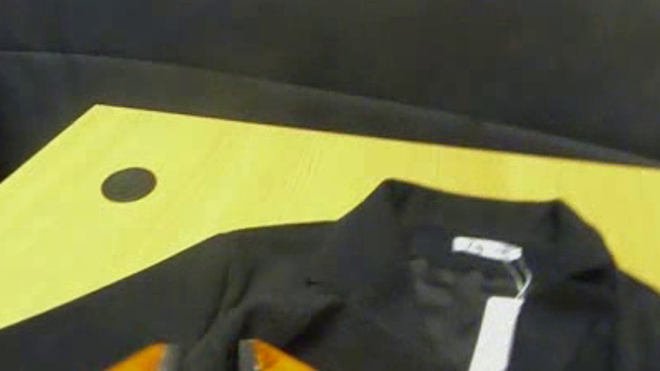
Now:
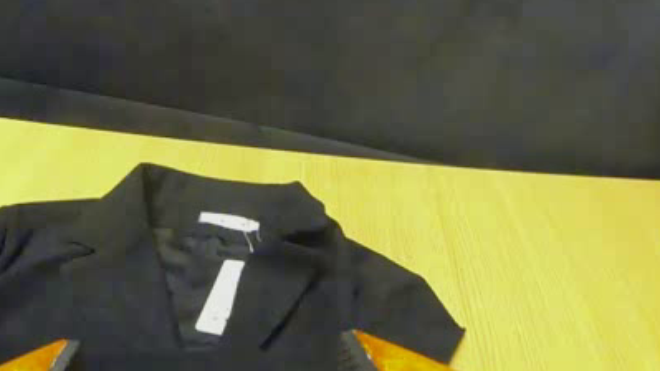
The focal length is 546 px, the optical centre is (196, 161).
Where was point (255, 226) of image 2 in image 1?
[516, 253]
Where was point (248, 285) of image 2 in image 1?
[525, 332]
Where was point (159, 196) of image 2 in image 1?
[406, 219]
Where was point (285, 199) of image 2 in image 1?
[548, 222]
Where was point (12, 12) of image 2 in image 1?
out of view
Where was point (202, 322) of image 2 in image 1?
out of view
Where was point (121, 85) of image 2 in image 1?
[326, 75]
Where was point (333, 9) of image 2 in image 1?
out of view
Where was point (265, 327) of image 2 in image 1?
out of view
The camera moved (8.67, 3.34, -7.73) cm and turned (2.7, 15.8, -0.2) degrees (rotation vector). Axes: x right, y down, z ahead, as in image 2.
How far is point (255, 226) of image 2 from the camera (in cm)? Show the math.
In image 1: (516, 253)
Lens distortion: too large to triangulate
Depth: about 46.6 cm
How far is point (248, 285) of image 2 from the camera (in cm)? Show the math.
In image 1: (525, 332)
Lens distortion: too large to triangulate
Depth: about 40.6 cm
